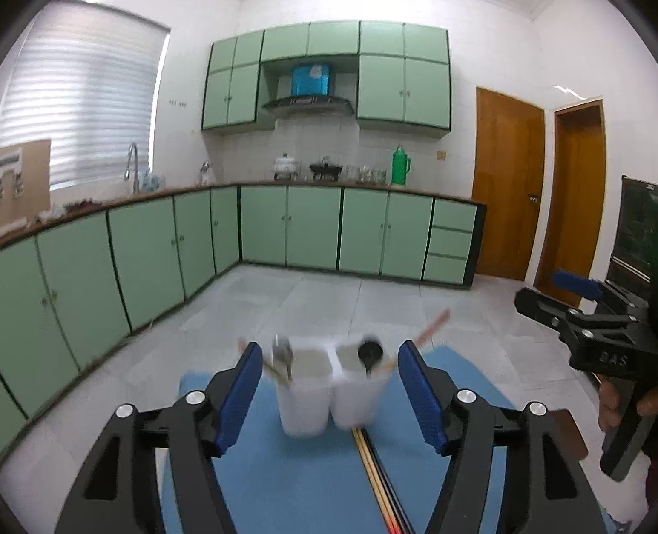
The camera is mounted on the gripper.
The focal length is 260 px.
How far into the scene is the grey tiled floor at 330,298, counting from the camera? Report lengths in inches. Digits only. 73.2
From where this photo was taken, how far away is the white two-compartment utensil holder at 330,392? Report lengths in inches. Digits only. 11.1
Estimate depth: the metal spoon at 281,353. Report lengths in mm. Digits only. 307
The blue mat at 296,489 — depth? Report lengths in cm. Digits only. 22.8
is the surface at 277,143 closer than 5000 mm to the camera Yes
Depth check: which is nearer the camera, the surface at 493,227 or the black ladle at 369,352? black ladle at 369,352
